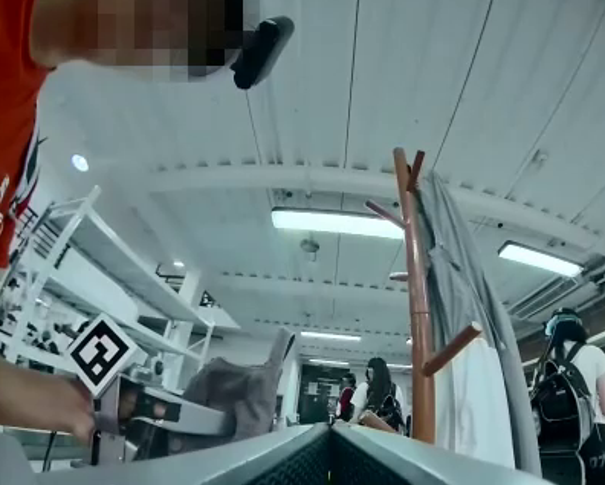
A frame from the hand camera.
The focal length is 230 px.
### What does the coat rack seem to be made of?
The coat rack seems to be made of wood.

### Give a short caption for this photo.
Clothes on a coat rack in a busy workspace

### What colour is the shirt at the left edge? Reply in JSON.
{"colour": "red"}

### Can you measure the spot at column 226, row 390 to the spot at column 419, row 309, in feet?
0.9 feet

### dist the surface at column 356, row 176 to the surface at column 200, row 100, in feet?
4.2 feet

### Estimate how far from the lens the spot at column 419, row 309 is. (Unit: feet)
1.0 feet

